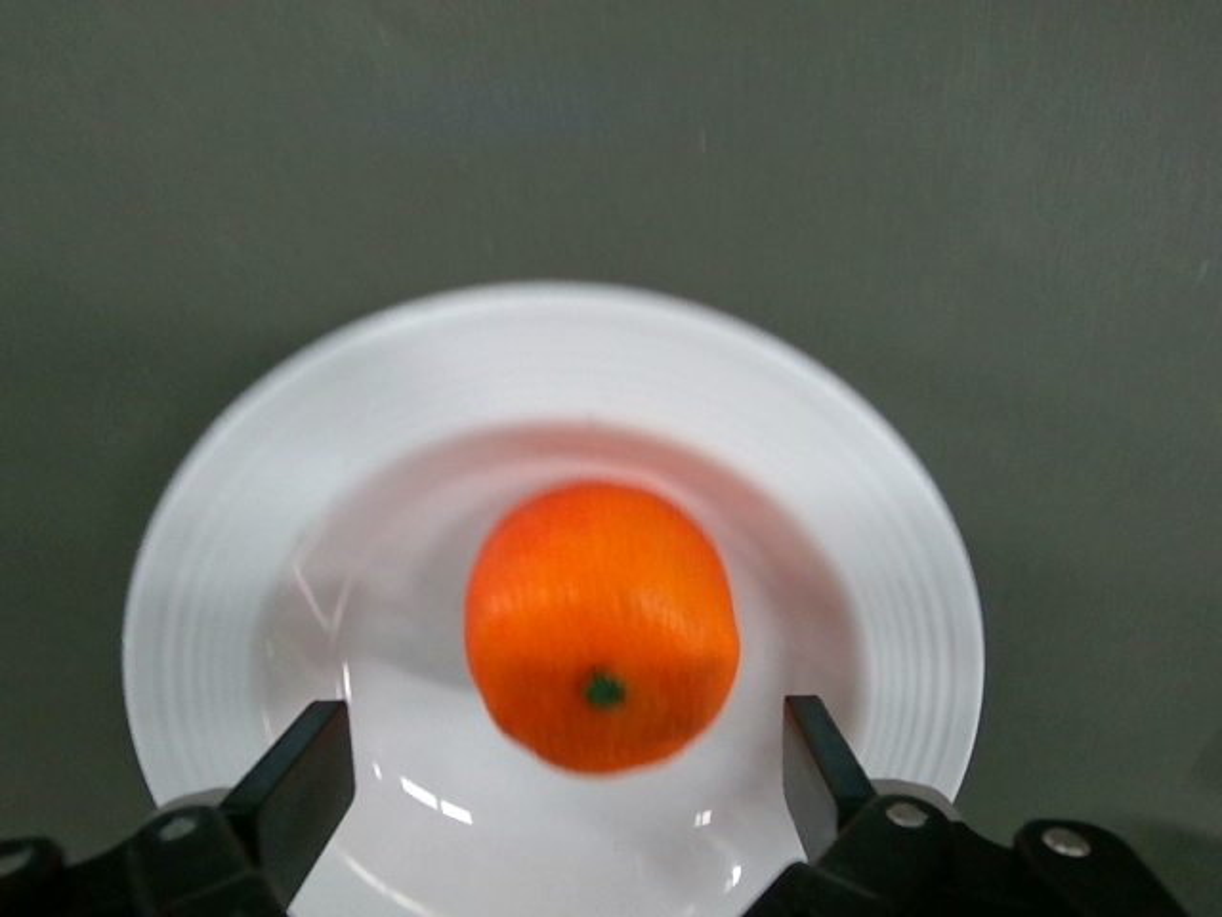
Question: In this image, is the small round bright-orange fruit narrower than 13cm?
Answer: Yep.

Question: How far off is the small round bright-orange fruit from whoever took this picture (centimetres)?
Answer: About 15.8cm.

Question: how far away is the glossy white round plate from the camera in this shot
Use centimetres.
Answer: About 17.5cm.

